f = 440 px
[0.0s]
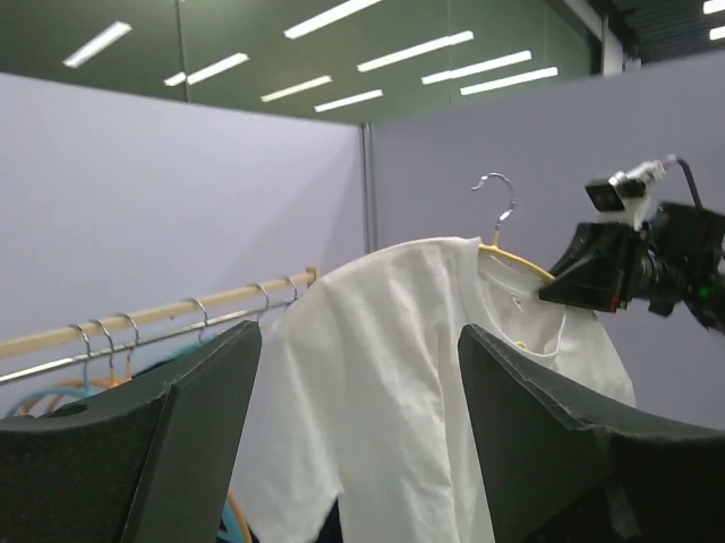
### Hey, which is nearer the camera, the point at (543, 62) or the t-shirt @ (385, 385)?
t-shirt @ (385, 385)

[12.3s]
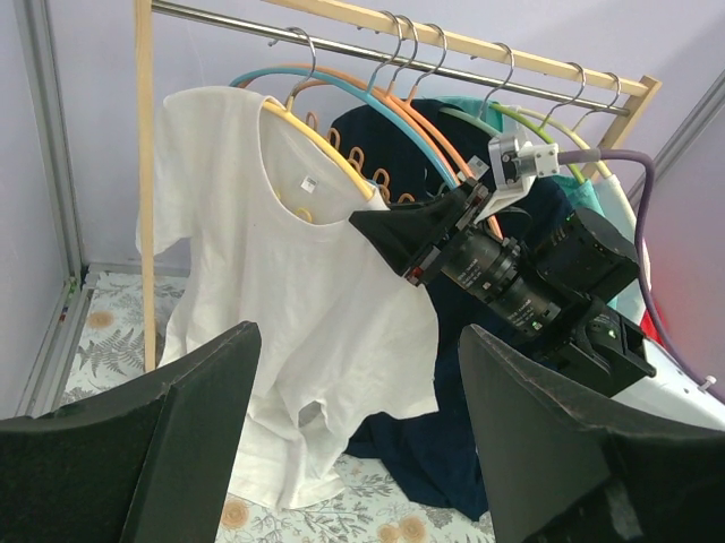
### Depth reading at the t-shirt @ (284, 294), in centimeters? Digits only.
56

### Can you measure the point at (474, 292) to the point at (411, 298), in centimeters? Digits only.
9

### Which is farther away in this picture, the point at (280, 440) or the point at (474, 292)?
point at (280, 440)

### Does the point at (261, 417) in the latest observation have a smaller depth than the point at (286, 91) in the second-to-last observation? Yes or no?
Yes

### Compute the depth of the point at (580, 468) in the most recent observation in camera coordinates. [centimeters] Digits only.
7

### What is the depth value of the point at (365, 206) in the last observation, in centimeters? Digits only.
45

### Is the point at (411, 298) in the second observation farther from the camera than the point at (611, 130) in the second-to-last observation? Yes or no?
No

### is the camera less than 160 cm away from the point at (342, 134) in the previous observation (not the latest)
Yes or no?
Yes

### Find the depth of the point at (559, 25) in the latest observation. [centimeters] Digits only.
70

